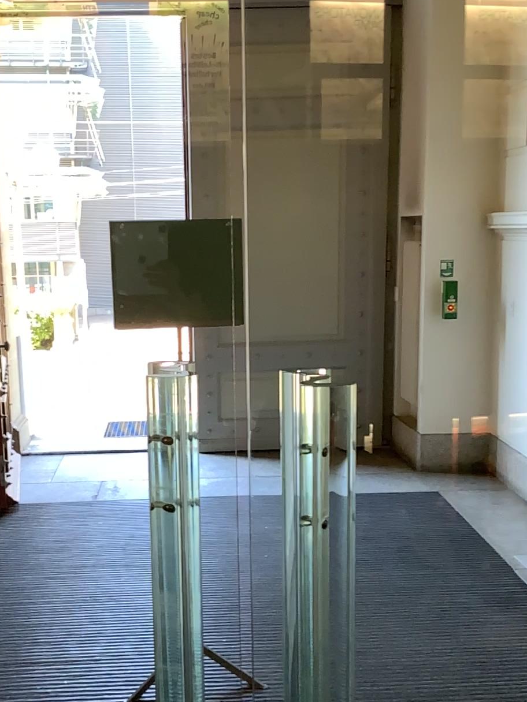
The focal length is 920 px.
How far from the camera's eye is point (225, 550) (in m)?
4.94

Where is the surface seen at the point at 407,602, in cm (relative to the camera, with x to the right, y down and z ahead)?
(67, 117, 430)

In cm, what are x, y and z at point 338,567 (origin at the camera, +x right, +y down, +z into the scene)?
(11, 33, 139)

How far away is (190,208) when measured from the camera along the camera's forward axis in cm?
167

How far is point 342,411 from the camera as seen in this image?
145cm

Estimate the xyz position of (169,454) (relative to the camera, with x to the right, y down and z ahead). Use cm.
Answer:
(-16, 18, 158)

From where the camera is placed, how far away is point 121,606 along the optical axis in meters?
4.32

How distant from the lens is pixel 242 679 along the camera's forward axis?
351 cm

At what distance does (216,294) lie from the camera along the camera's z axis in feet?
11.4

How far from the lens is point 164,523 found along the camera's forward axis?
1608mm

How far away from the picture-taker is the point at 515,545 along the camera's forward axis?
16.4ft

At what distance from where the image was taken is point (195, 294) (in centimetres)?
348
